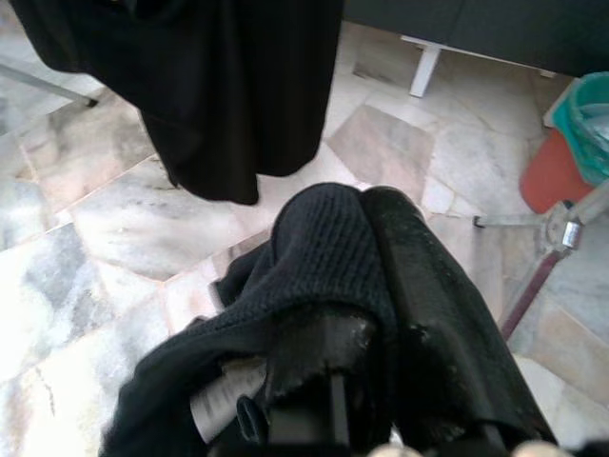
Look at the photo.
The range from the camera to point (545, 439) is 8.0 centimetres.
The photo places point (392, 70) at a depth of 117.2 centimetres.
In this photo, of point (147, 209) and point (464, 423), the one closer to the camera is point (464, 423).
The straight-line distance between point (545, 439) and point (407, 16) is 97.8 centimetres.
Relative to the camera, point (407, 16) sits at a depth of 88.6 centimetres.
